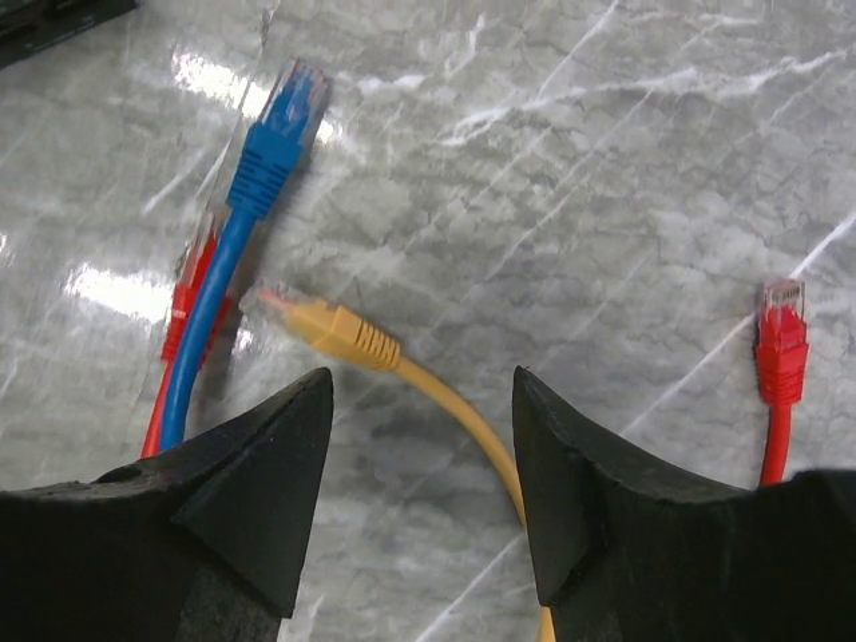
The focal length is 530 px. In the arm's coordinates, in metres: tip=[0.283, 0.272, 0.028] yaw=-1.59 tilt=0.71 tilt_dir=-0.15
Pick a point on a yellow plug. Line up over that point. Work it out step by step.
Yellow plug: at (336, 333)
Going straight down, the gripper lands at: (416, 369)
Offset right in the picture ~ -0.023 m
Offset up in the picture ~ 0.015 m
Picture right, in the arm's axes = (cos(yaw), sin(yaw)) = (cos(-1.59), sin(-1.59)) = (-0.019, -1.000)
Picture up, in the arm's axes = (-sin(yaw), cos(yaw)) = (1.000, -0.019)
Move = offset right * picture right + offset up * picture up = -0.023 * (-0.019, -1.000) + 0.015 * (1.000, -0.019) = (0.015, 0.023) m
Target = tip + move = (0.283, 0.272) + (0.015, 0.023) = (0.298, 0.295) m
Length of the move = sqrt(0.015**2 + 0.023**2) = 0.027 m
Already lined up (within 0.02 m)? 0.027 >= 0.02, so no
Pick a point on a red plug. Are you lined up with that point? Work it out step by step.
Red plug: at (181, 314)
Going straight down, the gripper lands at: (416, 369)
Offset right in the picture ~ -0.063 m
Offset up in the picture ~ 0.021 m
Picture right, in the arm's axes = (cos(yaw), sin(yaw)) = (cos(-1.59), sin(-1.59)) = (-0.019, -1.000)
Picture up, in the arm's axes = (-sin(yaw), cos(yaw)) = (1.000, -0.019)
Move = offset right * picture right + offset up * picture up = -0.063 * (-0.019, -1.000) + 0.021 * (1.000, -0.019) = (0.022, 0.063) m
Target = tip + move = (0.283, 0.272) + (0.022, 0.063) = (0.305, 0.335) m
Length of the move = sqrt(0.022**2 + 0.063**2) = 0.067 m
Lined up (within 0.02 m)? 0.067 >= 0.02, so no
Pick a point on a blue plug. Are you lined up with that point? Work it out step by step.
Blue plug: at (282, 127)
Going straight down, the gripper lands at: (416, 369)
Offset right in the picture ~ -0.035 m
Offset up in the picture ~ 0.069 m
Picture right, in the arm's axes = (cos(yaw), sin(yaw)) = (cos(-1.59), sin(-1.59)) = (-0.019, -1.000)
Picture up, in the arm's axes = (-sin(yaw), cos(yaw)) = (1.000, -0.019)
Move = offset right * picture right + offset up * picture up = -0.035 * (-0.019, -1.000) + 0.069 * (1.000, -0.019) = (0.070, 0.034) m
Target = tip + move = (0.283, 0.272) + (0.070, 0.034) = (0.353, 0.306) m
Length of the move = sqrt(0.070**2 + 0.034**2) = 0.078 m
Lined up (within 0.02 m)? 0.078 >= 0.02, so no
